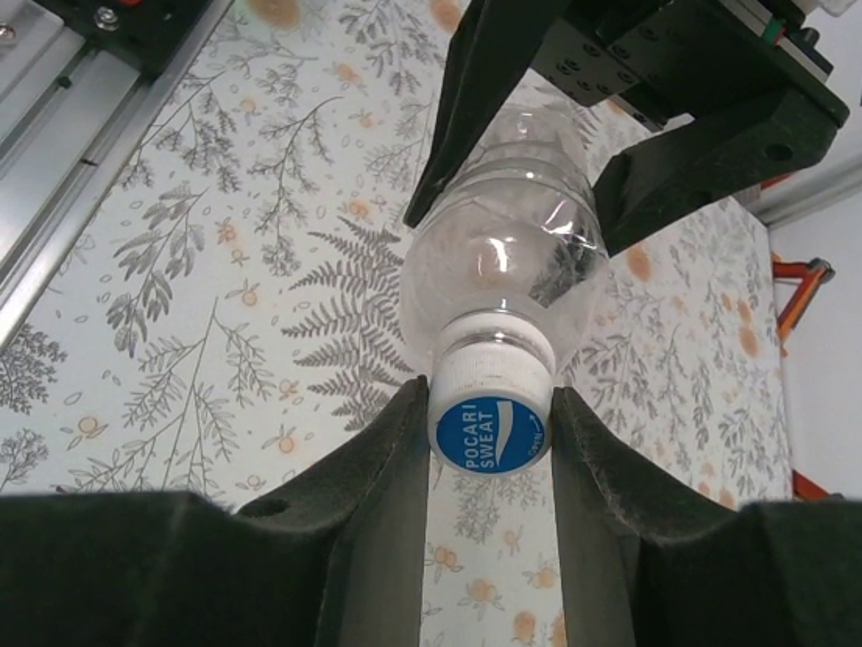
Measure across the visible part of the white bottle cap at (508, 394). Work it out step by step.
Real size ≈ 2.7 cm
Opposite edges: (431, 390), (550, 397)
Apparent size = √((550 − 431)² + (397 − 390)²) = 119 px
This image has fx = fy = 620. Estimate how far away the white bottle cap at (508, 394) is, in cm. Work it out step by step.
Depth = focal length × real size / apparent size = 620 × 2.7 / 119 = 14.1 cm
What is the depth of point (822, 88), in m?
0.167
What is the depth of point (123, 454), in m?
0.296
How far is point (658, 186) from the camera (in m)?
0.203
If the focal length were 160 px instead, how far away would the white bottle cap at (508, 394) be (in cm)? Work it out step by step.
Depth = focal length × real size / apparent size = 160 × 2.7 / 119 = 3.6 cm
